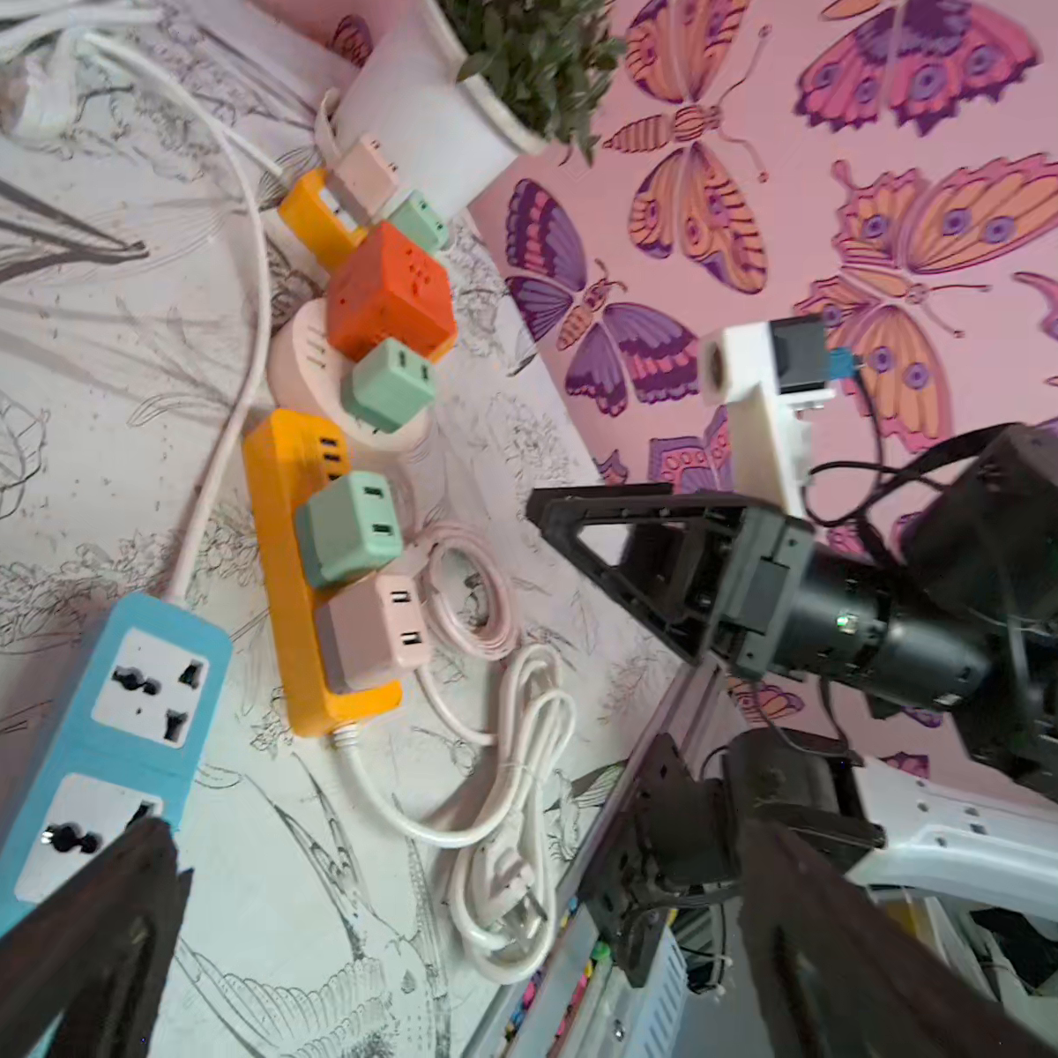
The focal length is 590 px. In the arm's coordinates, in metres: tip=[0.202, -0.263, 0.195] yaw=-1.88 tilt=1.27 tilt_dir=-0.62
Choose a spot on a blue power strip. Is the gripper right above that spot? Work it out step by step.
Blue power strip: at (118, 755)
Spot straight below the gripper: (70, 942)
Gap right in the image: about -0.013 m (measured in the arm's xy plane; from this camera angle, the point appears right of the landing spot)
Gap up in the image: about 0.046 m
Image right, in the arm's axes = (cos(yaw), sin(yaw)) = (cos(-1.88), sin(-1.88)) = (-0.304, -0.953)
Image up, in the arm's axes = (-sin(yaw), cos(yaw)) = (0.953, -0.304)
Move = gap right * image right + gap up * image up = -0.013 * (-0.304, -0.953) + 0.046 * (0.953, -0.304) = (0.048, -0.002) m
Goal = tip + move = (0.202, -0.263) + (0.048, -0.002) = (0.250, -0.265) m
Distance to move = sqrt(0.048^2 + (-0.002)^2) = 0.048 m
Lined up (within 0.02 m)? 0.048 >= 0.02, so no
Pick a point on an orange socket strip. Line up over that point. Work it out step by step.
Orange socket strip: at (294, 450)
Spot straight below the gripper: (70, 942)
Gap right in the image: about 0.022 m
Gap up in the image: about 0.202 m
Image right, in the arm's axes = (cos(yaw), sin(yaw)) = (cos(-1.88), sin(-1.88)) = (-0.304, -0.953)
Image up, in the arm's axes = (-sin(yaw), cos(yaw)) = (0.953, -0.304)
Move = gap right * image right + gap up * image up = 0.022 * (-0.304, -0.953) + 0.202 * (0.953, -0.304) = (0.186, -0.082) m
Goal = tip + move = (0.202, -0.263) + (0.186, -0.082) = (0.388, -0.345) m
Distance to move = sqrt(0.186^2 + (-0.082)^2) = 0.203 m
Already lined up (within 0.02 m)? 0.203 >= 0.02, so no
